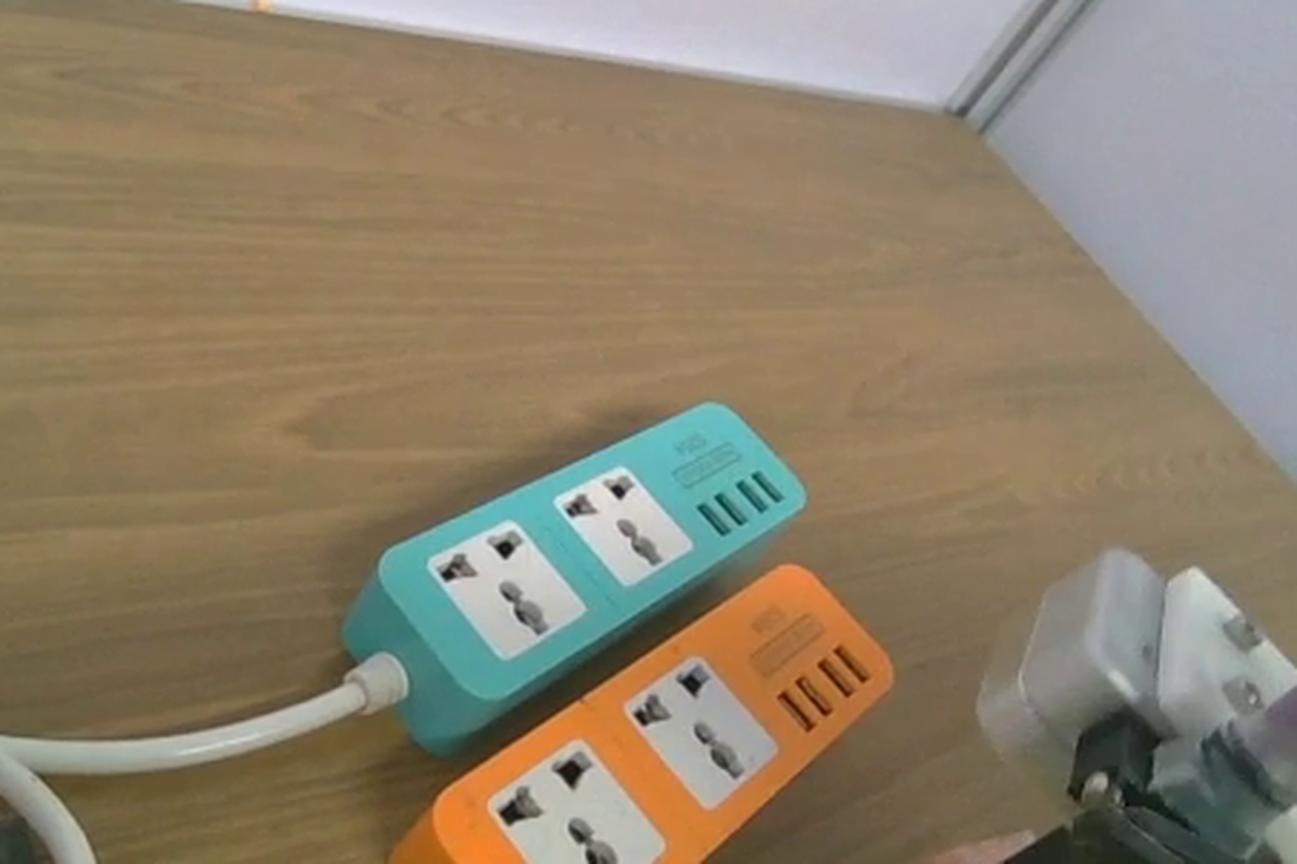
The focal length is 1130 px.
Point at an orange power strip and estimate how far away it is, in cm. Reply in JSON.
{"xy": [647, 790], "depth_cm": 27.4}
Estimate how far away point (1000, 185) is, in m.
0.710
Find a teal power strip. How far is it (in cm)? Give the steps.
Pixel: (589, 555)
Edge pixels: (523, 490), (620, 636)
Span in the image = √((620 - 523)² + (636 - 490)²) = 175 px
Actual span ≈ 5.0 cm
Distance from the camera = focal length × actual span / span in the image = 1130 × 5.0 / 175 = 32.3 cm
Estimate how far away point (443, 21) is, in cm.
55.5
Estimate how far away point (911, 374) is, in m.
0.516
